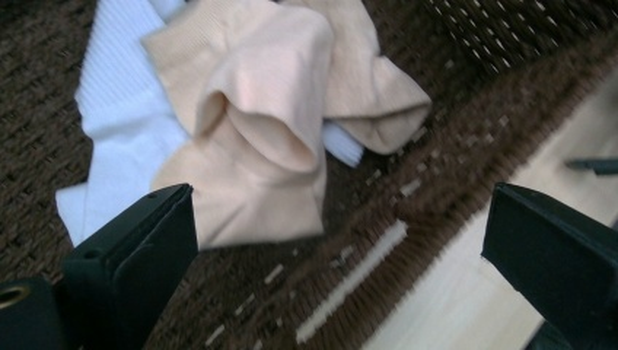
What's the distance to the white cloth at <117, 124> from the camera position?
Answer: Its depth is about 0.184 m.
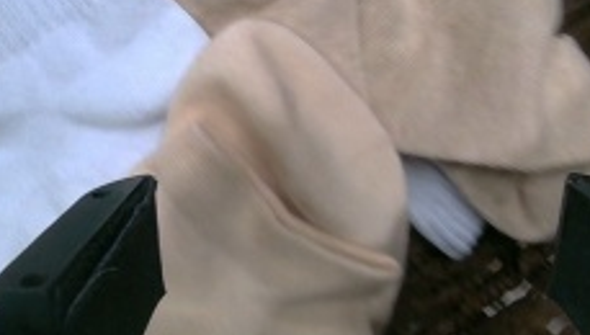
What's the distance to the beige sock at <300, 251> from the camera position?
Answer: Its depth is about 0.144 m.
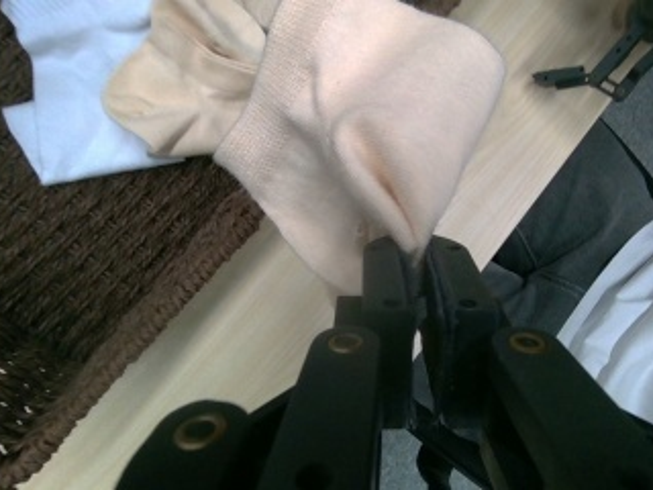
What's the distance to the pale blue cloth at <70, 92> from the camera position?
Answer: Its depth is about 0.279 m.
